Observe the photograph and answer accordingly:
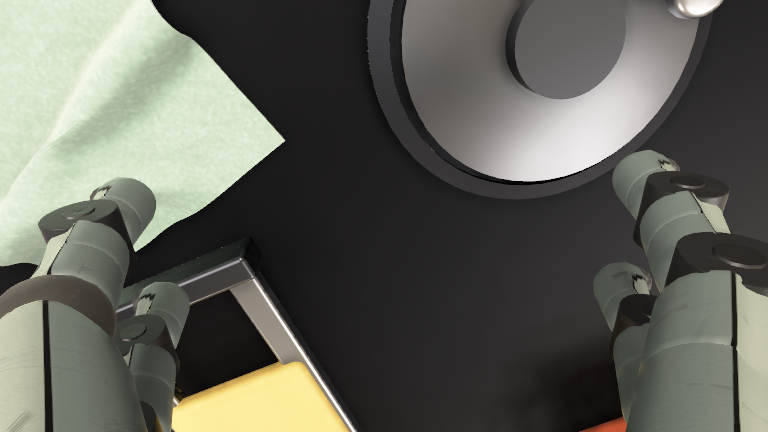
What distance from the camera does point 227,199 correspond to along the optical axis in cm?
24.5

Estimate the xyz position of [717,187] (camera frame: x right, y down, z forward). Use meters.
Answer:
(0.074, -0.006, 0.098)

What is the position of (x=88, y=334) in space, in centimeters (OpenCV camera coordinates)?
(-4.4, 1.7, 6.5)

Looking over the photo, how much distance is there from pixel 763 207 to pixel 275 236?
0.987 ft

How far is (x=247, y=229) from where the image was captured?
253 mm

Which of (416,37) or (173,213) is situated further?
(173,213)

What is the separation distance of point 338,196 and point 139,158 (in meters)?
0.105

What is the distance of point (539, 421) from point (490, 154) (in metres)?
0.234

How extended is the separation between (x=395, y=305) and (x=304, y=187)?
0.098m

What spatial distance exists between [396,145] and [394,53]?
0.048m

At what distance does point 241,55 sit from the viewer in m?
0.214

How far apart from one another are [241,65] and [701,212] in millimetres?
199

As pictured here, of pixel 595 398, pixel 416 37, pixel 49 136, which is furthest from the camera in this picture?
pixel 595 398

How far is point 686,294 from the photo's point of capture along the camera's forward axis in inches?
2.61

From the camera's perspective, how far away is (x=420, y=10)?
0.193m

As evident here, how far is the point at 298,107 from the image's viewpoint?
8.93 inches

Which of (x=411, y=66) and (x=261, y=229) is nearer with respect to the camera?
(x=411, y=66)

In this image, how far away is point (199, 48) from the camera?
0.209 m

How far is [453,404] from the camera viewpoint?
326 mm

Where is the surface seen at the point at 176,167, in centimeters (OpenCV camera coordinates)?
(-11.0, -2.6, 23.3)

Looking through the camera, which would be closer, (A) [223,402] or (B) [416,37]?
(B) [416,37]

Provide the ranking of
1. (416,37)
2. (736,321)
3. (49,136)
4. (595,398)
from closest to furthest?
(736,321) → (416,37) → (49,136) → (595,398)

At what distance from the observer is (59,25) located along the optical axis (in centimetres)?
20.1
